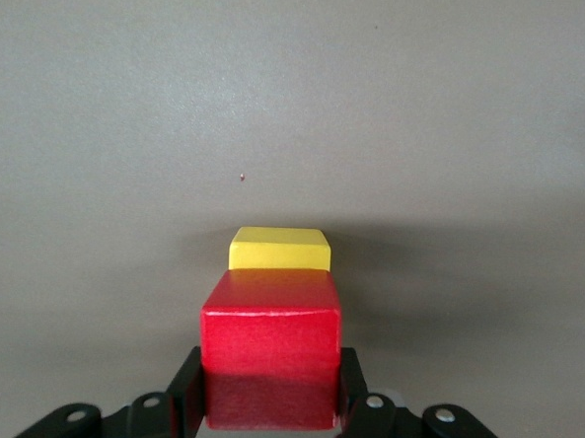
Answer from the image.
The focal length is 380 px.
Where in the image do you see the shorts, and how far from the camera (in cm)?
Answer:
no shorts in view
